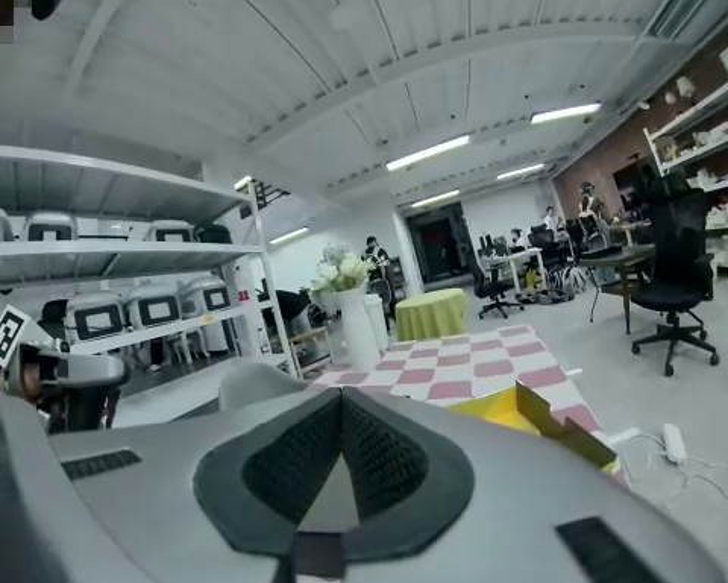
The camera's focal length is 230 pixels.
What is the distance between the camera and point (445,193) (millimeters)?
approx. 4614 millimeters

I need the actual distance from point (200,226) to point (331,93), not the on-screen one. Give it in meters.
approx. 1.864 meters

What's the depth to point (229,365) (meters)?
approx. 1.593 meters

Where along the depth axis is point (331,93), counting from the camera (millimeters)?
approx. 1853 millimeters

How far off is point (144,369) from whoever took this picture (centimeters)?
approx. 303.2 centimeters

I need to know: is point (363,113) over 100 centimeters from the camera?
yes

